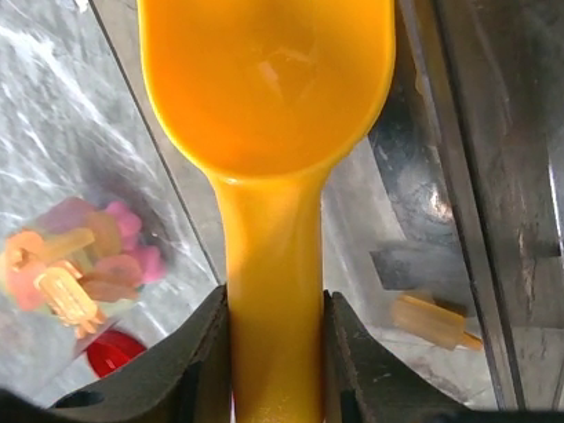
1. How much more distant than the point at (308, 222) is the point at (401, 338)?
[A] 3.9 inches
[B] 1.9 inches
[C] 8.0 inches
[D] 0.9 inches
A
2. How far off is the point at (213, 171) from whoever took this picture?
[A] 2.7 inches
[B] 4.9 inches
B
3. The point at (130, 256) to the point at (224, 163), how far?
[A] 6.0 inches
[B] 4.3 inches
A
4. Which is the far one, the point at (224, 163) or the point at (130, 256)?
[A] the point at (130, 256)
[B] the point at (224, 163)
A
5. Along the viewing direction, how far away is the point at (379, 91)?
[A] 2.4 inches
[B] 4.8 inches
B
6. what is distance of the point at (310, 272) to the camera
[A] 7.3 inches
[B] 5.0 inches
B
